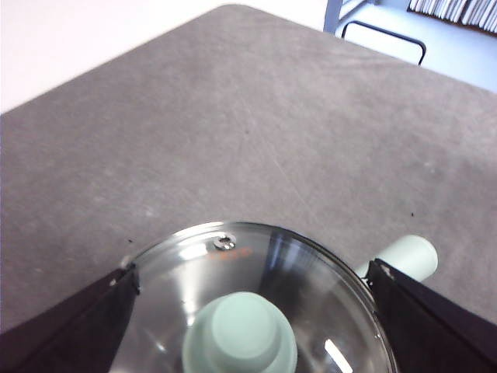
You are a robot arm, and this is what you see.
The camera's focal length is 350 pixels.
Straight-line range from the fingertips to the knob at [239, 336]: 3.0cm.
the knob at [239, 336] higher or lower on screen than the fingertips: Lower.
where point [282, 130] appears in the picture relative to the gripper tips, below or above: Above.
